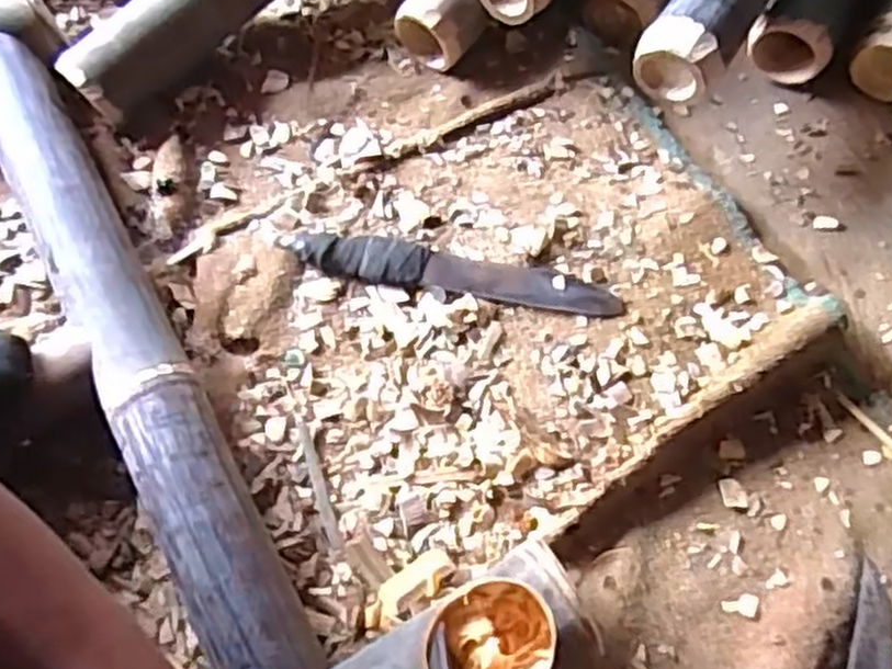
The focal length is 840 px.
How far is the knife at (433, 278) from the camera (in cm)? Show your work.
Opposite edges: (285, 243), (621, 303)
Actual span parallel to the image plane ≈ 26.9 cm
Apparent span = √((621 − 285)² + (303 − 243)²) = 341 px
Distance from the camera = focal length × actual span / apparent span = 840 × 26.9 / 341 = 66.3 cm
